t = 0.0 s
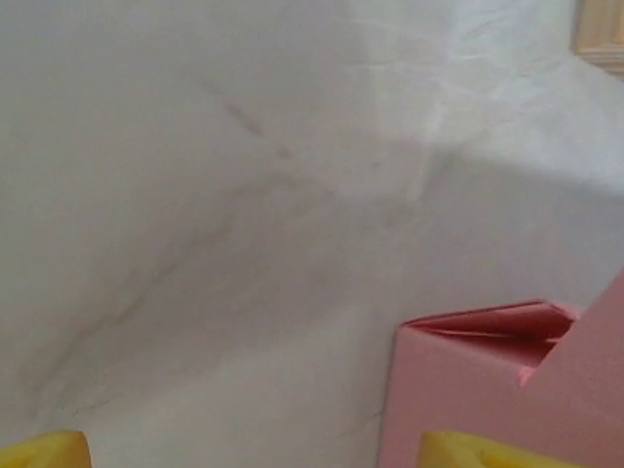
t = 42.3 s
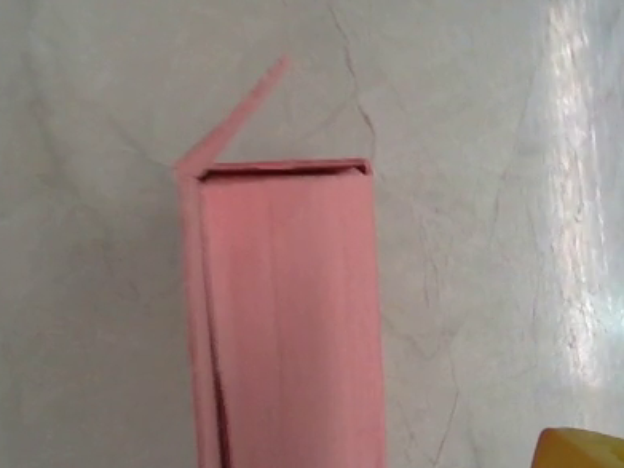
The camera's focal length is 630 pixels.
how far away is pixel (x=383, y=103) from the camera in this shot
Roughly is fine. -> 10 inches, roughly.
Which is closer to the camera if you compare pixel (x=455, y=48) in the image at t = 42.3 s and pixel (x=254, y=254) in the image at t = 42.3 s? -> Looks like pixel (x=254, y=254) in the image at t = 42.3 s.
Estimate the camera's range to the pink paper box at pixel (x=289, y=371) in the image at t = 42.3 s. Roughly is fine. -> The pink paper box at pixel (x=289, y=371) in the image at t = 42.3 s sits about 6 inches away.
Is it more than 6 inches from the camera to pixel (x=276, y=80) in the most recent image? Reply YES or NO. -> YES
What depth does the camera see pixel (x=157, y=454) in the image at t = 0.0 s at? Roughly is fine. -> I'd say 5 inches.
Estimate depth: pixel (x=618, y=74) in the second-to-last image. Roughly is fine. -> Estimated at 8 inches.
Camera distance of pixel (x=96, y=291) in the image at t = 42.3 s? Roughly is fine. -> 10 inches or so.
